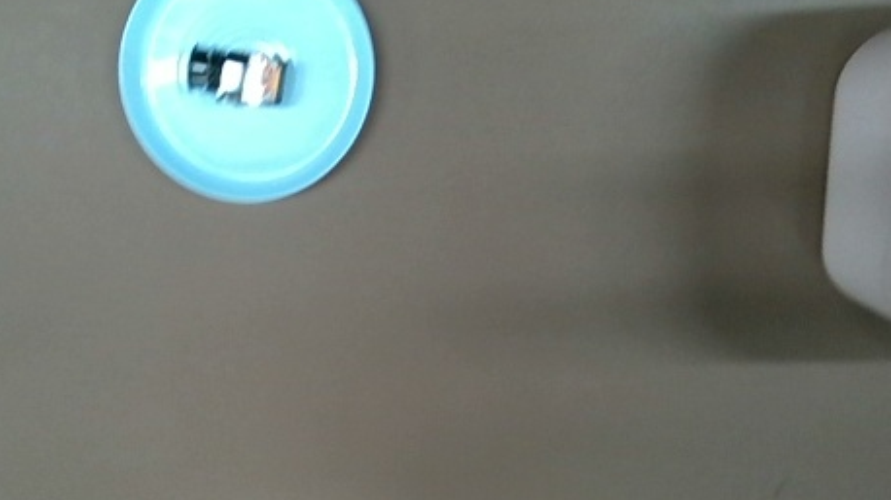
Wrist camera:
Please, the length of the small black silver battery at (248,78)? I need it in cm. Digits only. 7
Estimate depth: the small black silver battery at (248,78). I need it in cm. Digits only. 55
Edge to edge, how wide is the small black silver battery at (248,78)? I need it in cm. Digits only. 4
